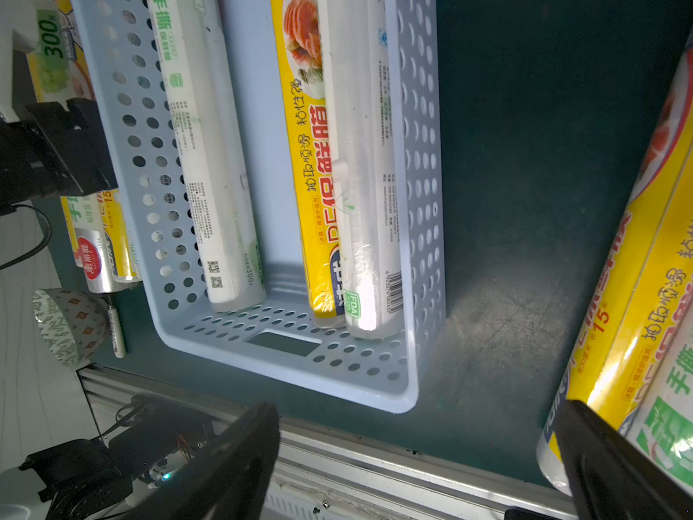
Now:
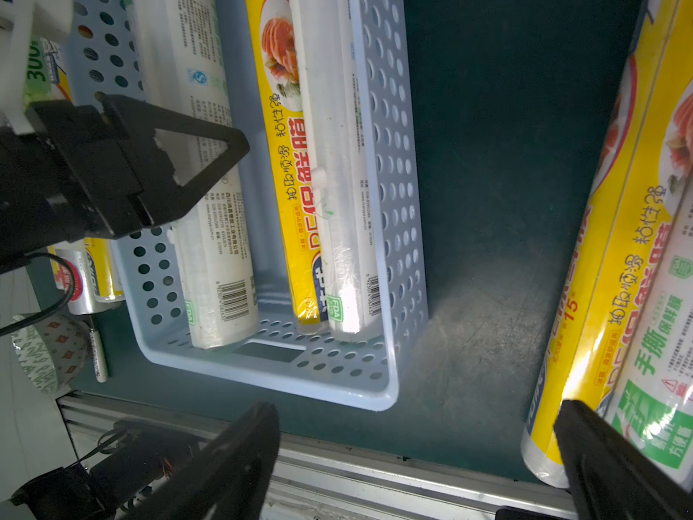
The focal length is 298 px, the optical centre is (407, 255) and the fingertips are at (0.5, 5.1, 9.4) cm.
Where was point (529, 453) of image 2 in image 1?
[545, 460]
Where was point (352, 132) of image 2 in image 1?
[377, 123]
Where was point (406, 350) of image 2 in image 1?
[424, 350]
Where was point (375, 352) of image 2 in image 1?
[392, 350]
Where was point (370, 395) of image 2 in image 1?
[388, 396]
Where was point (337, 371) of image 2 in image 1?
[354, 369]
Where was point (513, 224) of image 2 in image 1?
[541, 226]
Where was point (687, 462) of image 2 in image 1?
out of view
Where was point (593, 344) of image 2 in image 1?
[622, 357]
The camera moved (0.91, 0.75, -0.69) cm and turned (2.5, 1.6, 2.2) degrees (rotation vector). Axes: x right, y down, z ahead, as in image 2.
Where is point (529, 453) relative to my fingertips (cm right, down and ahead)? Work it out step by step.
Match in image 1: (545, 460)
Lens distortion: small
Corrected for the turn = (545, 460) rotated by (-2.5, -1.6, -2.2) degrees = (547, 471)
Parallax in x = 547 - 529 = 18 px
Pixels from centre = 547 - 407 = 140 px
Depth = (focal length × move right - pixels from centre × move ahead) / parallax = (298 × 0.91 - 140 × (-0.69)) / 18 = (271.18 - (-96.6)) / 18 = 367.78 / 18 = 20.4 cm
Right of the camera ≈ 8.3 cm
Down from the camera ≈ 12.6 cm
From the fingertips = (right, down, depth) - fingertips = (8.3, 12.6, 20.4) - (0.5, 5.1, 9.4) = (7.8, 7.5, 11.0) cm
Between the fingers? no
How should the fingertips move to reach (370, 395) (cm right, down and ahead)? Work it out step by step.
Match in image 1: (388, 396)
Lens distortion: small
Corrected for the turn = (388, 396) rotated by (-2.5, -1.6, -2.2) degrees = (385, 413)
Parallax in y = 413 - 395 = 18 px
Pixels from centre = 413 - 255 = 158 px
Depth = (focal length × move down - pixels from centre × move ahead) / parallax = (298 × 0.75 - 158 × (-0.69)) / 18 = (223.5 - (-109.02)) / 18 = 332.52 / 18 = 18.5 cm
Right of the camera ≈ -2.3 cm
Down from the camera ≈ 8.1 cm
From the fingertips = (right, down, depth) - fingertips = (-2.3, 8.1, 18.5) - (0.5, 5.1, 9.4) = (-2.8, 3.0, 9.1) cm
Between the fingers? no
